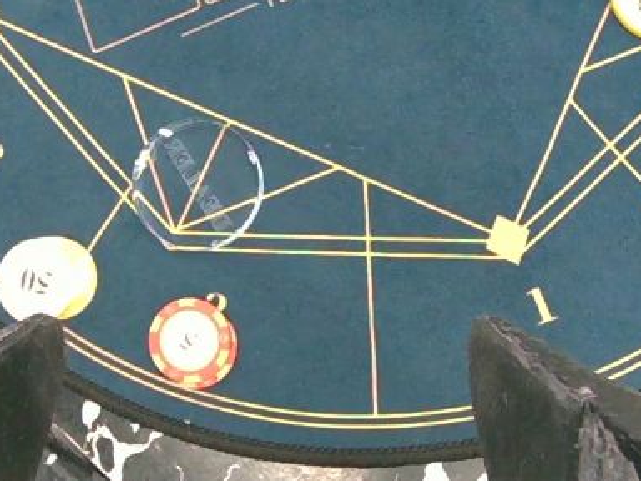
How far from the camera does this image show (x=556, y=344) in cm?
32.0

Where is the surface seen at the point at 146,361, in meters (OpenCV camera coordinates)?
(-0.085, 0.058, 0.347)

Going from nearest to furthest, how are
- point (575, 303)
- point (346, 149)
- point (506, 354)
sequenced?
point (506, 354), point (575, 303), point (346, 149)

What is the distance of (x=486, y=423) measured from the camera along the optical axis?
0.137 meters

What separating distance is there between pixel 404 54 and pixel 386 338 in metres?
0.133

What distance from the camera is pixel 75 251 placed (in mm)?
349

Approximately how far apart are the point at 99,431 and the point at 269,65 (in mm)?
198

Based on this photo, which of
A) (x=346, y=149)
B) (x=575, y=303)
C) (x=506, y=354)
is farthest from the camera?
(x=346, y=149)

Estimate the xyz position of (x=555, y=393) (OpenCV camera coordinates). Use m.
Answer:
(0.033, 0.021, 0.102)

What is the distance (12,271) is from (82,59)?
112 mm

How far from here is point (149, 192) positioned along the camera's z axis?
0.351m

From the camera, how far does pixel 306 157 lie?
0.346 meters

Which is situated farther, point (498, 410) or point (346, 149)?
point (346, 149)

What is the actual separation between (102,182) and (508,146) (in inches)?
7.70

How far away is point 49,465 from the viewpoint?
1.172 feet

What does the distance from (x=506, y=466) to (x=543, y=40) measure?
0.257 meters

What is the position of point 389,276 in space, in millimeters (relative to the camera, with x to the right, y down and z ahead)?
(32, 17, 337)

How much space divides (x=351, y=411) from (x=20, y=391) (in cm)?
22.6

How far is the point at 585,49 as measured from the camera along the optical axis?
334 mm

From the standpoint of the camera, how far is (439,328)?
33.1cm

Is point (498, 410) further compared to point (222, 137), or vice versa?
point (222, 137)

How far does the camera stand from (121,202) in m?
0.355
